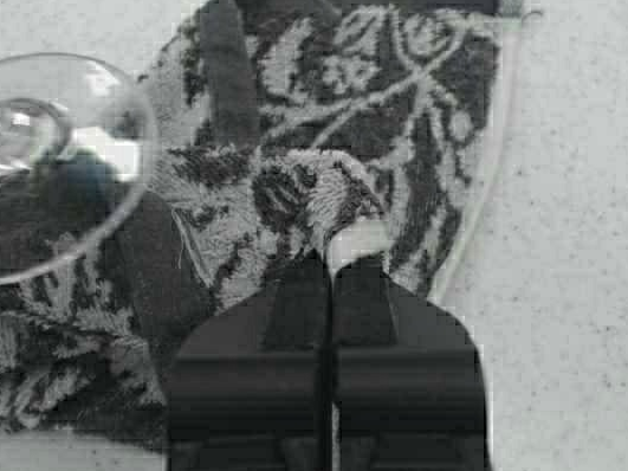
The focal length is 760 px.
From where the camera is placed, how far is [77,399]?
0.224m

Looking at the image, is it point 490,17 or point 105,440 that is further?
point 490,17

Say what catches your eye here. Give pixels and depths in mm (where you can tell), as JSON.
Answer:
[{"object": "cloth", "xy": [345, 134], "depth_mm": 259}, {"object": "glass", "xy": [26, 159]}]

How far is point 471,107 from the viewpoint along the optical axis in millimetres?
257

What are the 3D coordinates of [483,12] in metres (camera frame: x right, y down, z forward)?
(0.063, -0.083, 0.278)

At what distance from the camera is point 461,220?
23.8 centimetres

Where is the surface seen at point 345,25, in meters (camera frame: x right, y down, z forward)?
(0.012, -0.079, 0.284)

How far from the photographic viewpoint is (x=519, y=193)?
240mm

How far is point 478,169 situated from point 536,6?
2.99 inches

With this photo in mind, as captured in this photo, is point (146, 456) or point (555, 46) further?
point (555, 46)

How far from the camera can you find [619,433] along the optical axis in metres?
0.202

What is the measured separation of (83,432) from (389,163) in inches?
4.89

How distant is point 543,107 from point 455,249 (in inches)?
2.46

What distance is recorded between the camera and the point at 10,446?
0.728 ft

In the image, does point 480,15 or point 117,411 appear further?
point 480,15

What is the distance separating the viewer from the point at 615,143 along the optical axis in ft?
0.801

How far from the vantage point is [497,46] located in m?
0.268

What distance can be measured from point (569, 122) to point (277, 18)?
0.116 m
